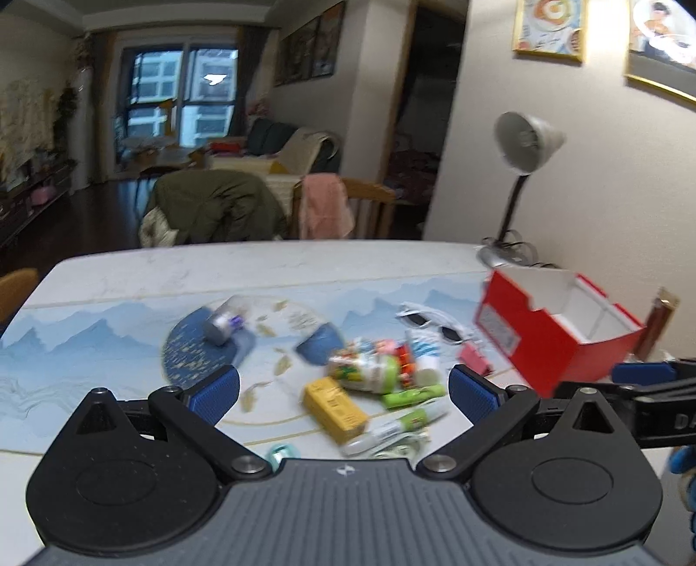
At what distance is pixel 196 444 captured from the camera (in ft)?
0.212

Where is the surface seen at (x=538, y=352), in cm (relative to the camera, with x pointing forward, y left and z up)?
(40.9, -28.3, -9.0)

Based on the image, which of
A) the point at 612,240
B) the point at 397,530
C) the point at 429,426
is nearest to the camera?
the point at 397,530

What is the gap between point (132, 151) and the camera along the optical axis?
2580 millimetres

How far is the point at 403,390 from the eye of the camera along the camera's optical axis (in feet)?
1.282

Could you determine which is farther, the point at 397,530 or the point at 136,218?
the point at 136,218

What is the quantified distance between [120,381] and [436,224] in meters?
1.368

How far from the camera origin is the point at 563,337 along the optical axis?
0.365 metres

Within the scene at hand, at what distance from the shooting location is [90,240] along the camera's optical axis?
219.7 centimetres

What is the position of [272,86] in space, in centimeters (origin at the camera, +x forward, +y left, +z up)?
(393.9, 102.8, 292.0)

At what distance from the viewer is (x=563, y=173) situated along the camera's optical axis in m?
0.816

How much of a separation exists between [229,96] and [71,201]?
2716mm

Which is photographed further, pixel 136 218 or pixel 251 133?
pixel 251 133

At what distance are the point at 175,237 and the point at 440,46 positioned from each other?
3094 millimetres

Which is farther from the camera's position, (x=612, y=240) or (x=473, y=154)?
(x=473, y=154)

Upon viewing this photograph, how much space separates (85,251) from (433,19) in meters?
3.504

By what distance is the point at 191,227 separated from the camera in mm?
1224

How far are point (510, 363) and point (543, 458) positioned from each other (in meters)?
0.475

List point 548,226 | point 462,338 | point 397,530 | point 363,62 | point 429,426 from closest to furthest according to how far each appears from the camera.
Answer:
point 397,530, point 429,426, point 462,338, point 548,226, point 363,62

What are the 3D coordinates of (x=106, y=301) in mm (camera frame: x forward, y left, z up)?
(435, 393, -17)

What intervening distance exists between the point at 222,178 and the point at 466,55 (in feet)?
3.840

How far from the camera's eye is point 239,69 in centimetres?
377.4

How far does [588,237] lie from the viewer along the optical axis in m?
0.771
